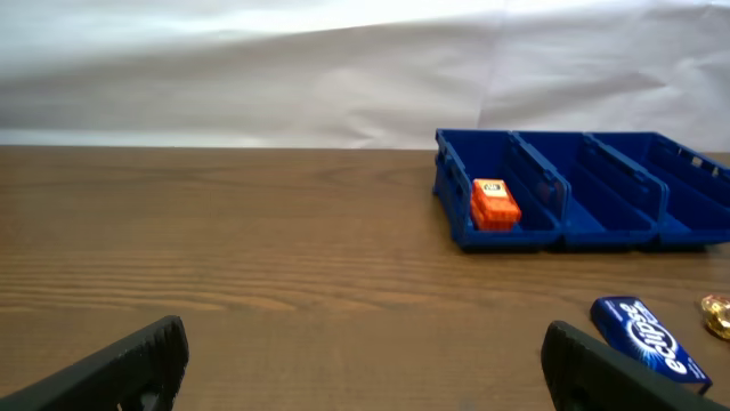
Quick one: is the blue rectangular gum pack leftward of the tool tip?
No.
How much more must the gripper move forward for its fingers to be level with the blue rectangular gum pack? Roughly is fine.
That'd be 146 mm.
